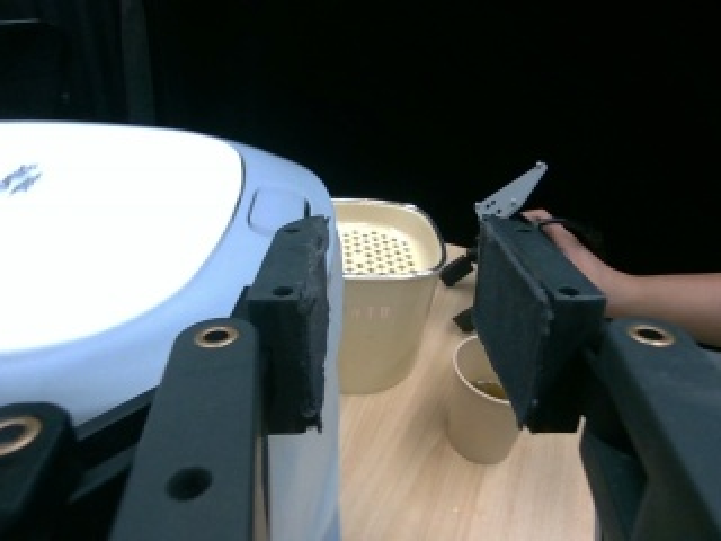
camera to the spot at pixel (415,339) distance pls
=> The z-distance from the camera to the spot at pixel (415,339) is 432 millimetres.
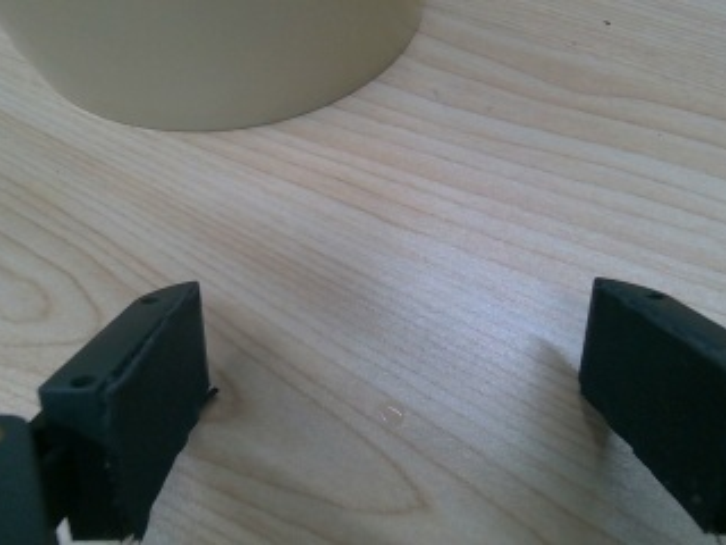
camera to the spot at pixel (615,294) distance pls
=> The z-distance from the camera to the spot at pixel (615,294) is 81 millimetres.
